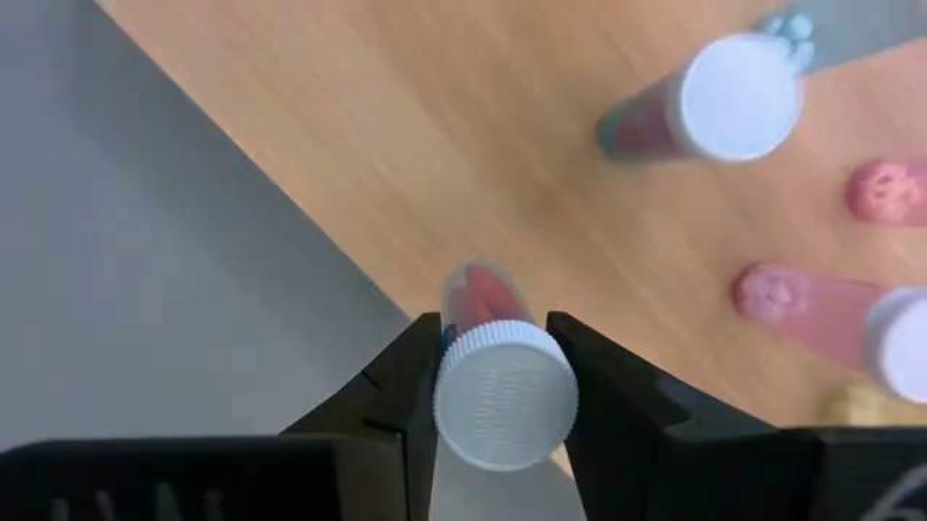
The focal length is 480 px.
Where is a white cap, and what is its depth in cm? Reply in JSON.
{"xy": [507, 391], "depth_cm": 8.1}
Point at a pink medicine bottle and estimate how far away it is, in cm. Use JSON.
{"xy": [855, 319], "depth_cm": 11.8}
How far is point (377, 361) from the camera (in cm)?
8.1
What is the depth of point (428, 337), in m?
0.091
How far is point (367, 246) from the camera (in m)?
0.164
